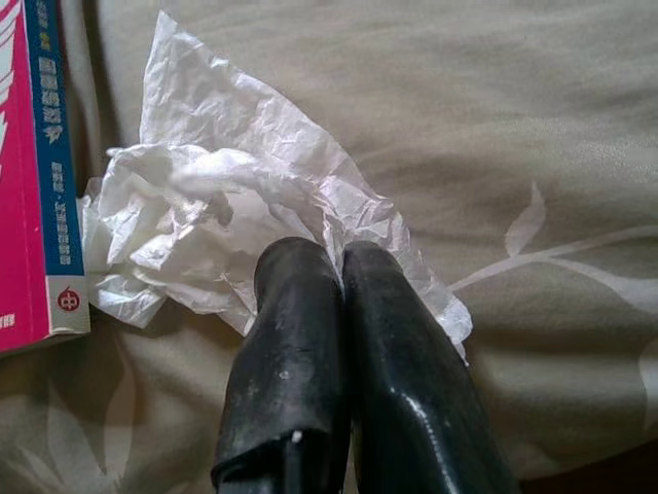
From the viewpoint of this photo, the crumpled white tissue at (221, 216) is 0.119 meters away.
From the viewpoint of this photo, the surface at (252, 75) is 0.132 meters away.
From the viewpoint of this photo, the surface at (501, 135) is 0.121 meters away.
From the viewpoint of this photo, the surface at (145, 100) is 0.136 meters away.
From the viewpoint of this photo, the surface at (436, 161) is 0.121 meters away.
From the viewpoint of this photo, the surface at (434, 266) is 0.120 meters away.
